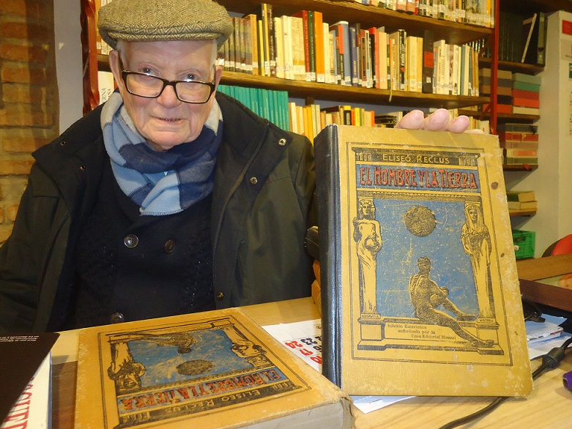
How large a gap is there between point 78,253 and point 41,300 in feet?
0.50

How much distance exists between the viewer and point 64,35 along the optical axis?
1.86 m

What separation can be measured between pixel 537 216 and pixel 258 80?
2.78m

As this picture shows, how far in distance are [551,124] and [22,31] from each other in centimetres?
361

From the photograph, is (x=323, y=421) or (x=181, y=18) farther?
(x=181, y=18)

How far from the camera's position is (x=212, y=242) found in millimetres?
1089

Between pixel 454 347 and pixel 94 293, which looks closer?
pixel 454 347

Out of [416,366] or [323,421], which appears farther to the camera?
[416,366]

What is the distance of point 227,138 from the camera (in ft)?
3.90

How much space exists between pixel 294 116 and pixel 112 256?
1262 mm

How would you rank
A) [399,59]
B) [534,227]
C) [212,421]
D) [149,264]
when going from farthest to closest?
[534,227] → [399,59] → [149,264] → [212,421]

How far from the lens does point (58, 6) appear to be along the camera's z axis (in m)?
1.83

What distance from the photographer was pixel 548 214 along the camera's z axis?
334cm

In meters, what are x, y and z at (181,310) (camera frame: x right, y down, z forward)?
(-0.27, 0.25, 1.08)

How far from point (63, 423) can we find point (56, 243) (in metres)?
0.75

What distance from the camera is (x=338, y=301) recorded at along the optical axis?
469 millimetres

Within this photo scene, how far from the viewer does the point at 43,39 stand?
6.09 ft

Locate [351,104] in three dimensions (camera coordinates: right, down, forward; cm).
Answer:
(41, -70, 260)

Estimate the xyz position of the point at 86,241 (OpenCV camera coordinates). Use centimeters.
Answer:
(-54, 7, 112)

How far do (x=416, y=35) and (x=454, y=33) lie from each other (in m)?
0.27

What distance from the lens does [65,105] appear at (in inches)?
74.5

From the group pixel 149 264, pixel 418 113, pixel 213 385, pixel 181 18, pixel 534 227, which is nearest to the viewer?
pixel 213 385

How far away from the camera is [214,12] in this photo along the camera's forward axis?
0.96 metres
